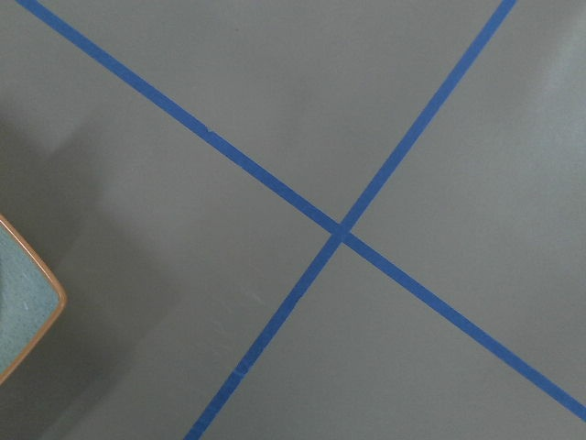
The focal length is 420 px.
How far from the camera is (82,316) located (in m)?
0.331

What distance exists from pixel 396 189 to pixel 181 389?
23.4 centimetres

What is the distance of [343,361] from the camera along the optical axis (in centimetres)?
34.1

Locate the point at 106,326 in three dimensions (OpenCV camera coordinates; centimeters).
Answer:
(-14.6, 8.2, 33.2)

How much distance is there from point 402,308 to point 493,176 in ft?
0.432

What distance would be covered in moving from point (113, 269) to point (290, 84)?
20.3 cm

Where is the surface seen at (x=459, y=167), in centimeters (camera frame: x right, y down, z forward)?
(13.6, -4.5, 34.8)

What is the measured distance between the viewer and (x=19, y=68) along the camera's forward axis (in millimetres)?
334

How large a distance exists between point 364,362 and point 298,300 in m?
0.073

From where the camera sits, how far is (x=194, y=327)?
335mm

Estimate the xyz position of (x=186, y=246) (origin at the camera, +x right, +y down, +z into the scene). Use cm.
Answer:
(-8.4, 1.9, 33.7)

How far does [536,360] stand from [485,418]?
0.063 metres

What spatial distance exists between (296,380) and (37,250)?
22.8cm

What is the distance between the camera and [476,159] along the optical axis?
1.146 ft

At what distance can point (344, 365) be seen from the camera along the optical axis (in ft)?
1.118

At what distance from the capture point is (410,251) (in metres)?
0.345

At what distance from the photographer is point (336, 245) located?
13.48 inches

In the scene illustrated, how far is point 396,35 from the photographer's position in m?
0.348

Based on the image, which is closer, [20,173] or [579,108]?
[20,173]
